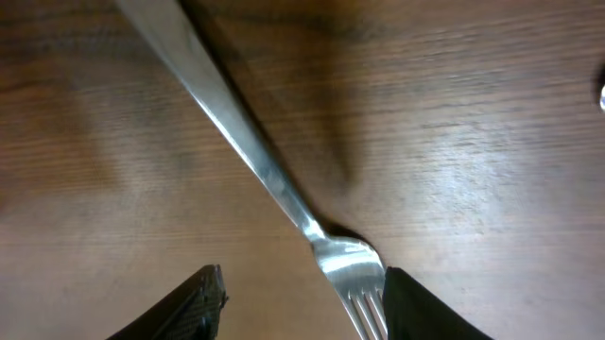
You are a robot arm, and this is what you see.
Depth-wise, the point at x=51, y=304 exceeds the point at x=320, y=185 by 0.073 m.
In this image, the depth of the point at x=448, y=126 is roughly 0.096 m.
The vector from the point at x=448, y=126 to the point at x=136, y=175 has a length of 0.116 m.
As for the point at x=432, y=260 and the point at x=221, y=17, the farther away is the point at x=432, y=260.
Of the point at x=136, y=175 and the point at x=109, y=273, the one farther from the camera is the point at x=109, y=273.
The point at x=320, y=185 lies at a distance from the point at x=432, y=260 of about 0.061 m.
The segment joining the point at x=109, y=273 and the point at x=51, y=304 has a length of 0.064 m.
